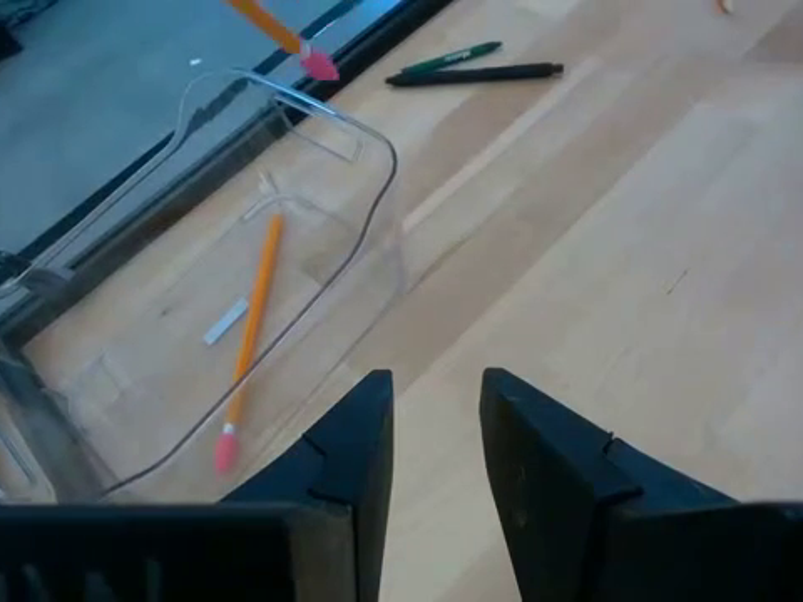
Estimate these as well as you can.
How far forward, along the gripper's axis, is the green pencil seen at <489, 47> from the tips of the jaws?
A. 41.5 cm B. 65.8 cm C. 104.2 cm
A
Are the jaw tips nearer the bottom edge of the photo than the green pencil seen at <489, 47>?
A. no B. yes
B
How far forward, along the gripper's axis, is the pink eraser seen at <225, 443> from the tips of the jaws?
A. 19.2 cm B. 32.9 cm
A
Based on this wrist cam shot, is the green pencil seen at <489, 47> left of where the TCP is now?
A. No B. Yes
A
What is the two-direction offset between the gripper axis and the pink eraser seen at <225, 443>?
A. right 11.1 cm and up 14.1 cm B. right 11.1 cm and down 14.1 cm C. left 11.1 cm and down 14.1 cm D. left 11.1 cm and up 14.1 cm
C
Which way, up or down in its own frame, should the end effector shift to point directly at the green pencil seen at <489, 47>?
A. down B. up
B
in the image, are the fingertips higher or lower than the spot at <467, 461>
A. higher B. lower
A
